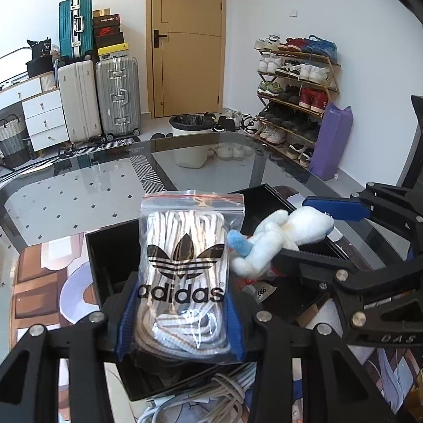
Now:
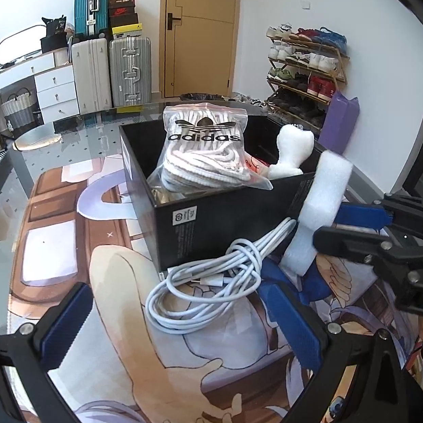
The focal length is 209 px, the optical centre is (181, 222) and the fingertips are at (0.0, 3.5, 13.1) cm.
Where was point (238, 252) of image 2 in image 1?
[220, 385]
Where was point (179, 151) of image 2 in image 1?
[149, 320]
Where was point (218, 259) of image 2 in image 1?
[199, 388]
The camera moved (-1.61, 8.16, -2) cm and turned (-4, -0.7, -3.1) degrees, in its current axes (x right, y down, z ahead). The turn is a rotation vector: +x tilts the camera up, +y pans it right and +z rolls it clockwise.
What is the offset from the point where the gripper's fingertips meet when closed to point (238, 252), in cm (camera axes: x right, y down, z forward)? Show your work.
Match in image 1: (220, 385)
Lens distortion: too large to triangulate
Depth ≈ 12.8 cm
Right of the camera = (x − centre x) × depth / focal length = (238 − 181) × 12.8 / 209 = 3.5 cm
Down from the camera = (y − centre y) × depth / focal length = (252 − 222) × 12.8 / 209 = 1.8 cm
From the fingertips = (right, down, depth) − fingertips = (3.5, 1.8, 12.8) − (0.0, 3.5, 13.1) = (3.5, -1.7, -0.3) cm
Between the fingers? maybe
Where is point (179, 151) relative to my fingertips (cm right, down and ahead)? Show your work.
Match in image 1: (149, 320)
Lens distortion: noticeable, but triangulation still works here
Corrected for the turn = (149, 320) rotated by (4, 0.7, 3.1) degrees = (148, 301)
Disparity in y = 301 − 151 = 150 px
Pixels from centre = 301 − 222 = 79 px
Depth = (focal length × move down − pixels from centre × move ahead) / disparity = (209 × 8.16 − 79 × (-2)) / 150 = (1705.44 − (-158)) / 150 = 1863.44 / 150 = 12.4 cm
Right of the camera ≈ -0.1 cm
Down from the camera ≈ -4.5 cm
From the fingertips = (right, down, depth) − fingertips = (-0.1, -4.5, 12.4) − (0.0, 3.5, 13.1) = (-0.1, -8.0, -0.7) cm
Between the fingers? no
